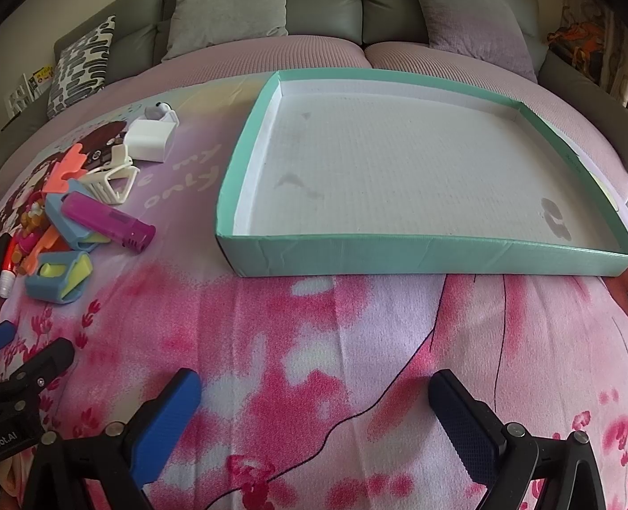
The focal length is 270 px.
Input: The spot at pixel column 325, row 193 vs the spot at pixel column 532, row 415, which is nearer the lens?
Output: The spot at pixel column 532, row 415.
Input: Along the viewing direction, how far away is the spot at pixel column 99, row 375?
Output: 8.3 centimetres.
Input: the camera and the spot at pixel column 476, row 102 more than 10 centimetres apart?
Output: Yes.
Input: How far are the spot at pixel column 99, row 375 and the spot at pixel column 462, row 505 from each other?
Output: 15.3 centimetres.
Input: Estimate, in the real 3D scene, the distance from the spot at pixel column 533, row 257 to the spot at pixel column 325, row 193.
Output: 10.3 centimetres.
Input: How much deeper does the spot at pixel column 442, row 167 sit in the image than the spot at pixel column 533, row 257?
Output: 5.9 centimetres.
